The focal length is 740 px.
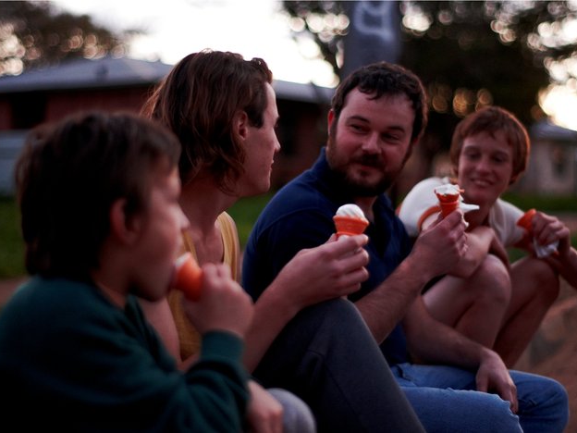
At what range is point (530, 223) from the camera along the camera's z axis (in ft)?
11.3

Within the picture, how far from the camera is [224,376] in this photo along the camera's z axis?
4.77 ft

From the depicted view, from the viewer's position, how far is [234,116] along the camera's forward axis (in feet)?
7.28

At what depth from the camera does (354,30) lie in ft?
15.2

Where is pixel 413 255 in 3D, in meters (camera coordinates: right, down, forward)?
(0.44, 0.14, 2.57)

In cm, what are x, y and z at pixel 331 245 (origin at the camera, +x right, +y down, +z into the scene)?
(12, 8, 203)

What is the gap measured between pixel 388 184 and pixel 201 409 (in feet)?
6.13

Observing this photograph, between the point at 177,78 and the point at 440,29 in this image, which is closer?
the point at 177,78

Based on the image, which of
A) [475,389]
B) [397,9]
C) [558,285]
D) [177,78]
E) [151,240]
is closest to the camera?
[151,240]

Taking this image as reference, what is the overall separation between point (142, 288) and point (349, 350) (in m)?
0.66

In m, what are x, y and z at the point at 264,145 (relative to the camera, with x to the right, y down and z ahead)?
(-0.07, -0.22, 2.35)

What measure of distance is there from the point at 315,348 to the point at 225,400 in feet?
1.91

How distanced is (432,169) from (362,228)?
31408 millimetres

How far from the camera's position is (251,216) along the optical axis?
14.0 m

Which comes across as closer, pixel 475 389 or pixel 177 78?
pixel 177 78

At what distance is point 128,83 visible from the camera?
24.2 m

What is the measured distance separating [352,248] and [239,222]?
34.3 ft

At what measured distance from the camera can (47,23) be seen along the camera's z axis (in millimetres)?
37809

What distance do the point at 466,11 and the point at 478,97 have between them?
3.36m

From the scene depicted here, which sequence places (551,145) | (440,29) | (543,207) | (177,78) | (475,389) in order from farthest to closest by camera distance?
(551,145), (440,29), (543,207), (475,389), (177,78)

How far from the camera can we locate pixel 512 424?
237 centimetres

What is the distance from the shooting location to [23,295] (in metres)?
1.37

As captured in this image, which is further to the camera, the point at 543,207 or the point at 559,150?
the point at 559,150
